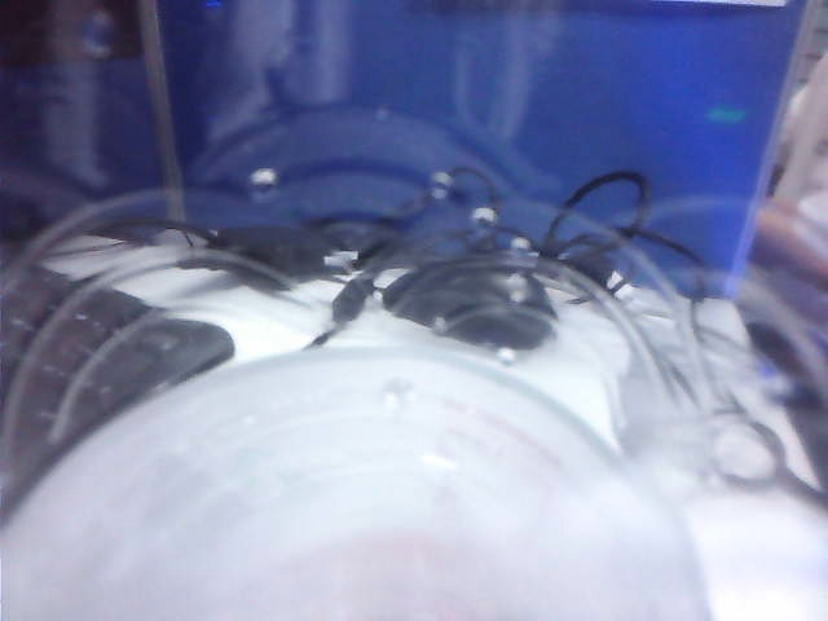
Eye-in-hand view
Q: Would the black keyboard seen at 117,349 get closer to the centre if the camera's view shifted right?
A: No.
Q: Viewed in portrait after a clockwise quarter-turn, does the black keyboard seen at 117,349 lie toward the bottom or top?
A: Top.
